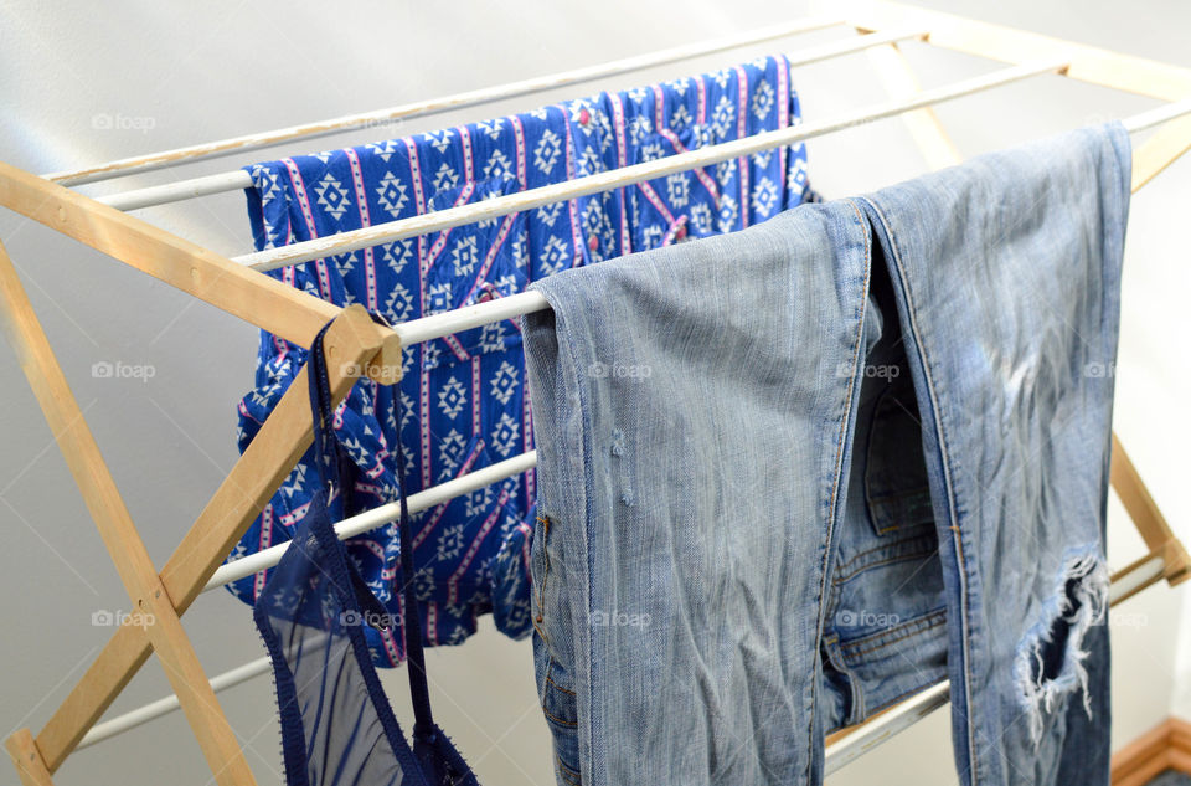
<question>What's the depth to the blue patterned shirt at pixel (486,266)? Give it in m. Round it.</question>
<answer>It's about 0.95 meters away.</answer>
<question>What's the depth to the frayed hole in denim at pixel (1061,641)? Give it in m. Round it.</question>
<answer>It's about 1.00 meters away.</answer>
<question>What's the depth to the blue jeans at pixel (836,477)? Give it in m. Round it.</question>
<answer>It's about 0.86 meters away.</answer>
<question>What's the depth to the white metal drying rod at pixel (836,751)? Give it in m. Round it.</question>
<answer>It's about 0.95 meters away.</answer>
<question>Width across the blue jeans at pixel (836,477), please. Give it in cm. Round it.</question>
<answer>Probably around 39 centimeters.</answer>
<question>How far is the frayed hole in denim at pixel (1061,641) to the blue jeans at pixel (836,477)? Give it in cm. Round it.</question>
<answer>It's about 24 centimeters.</answer>
